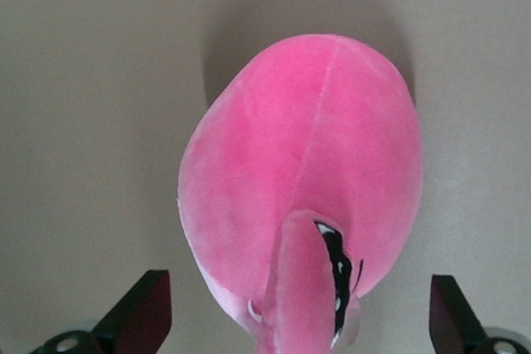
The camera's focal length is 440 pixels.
vertical offset of the pink toy from the tool axis in the gripper frame? Use cm. Use a full sentence.
The up/down offset of the pink toy from the tool axis, in the gripper frame, is 4.4 cm up.
What is the depth gap between the gripper fingertips and the pink toy, along the approach direction only? Use cm. Use a full sentence.
Only counting the approach direction, the pink toy is forward of the fingertip plane by 2.6 cm.
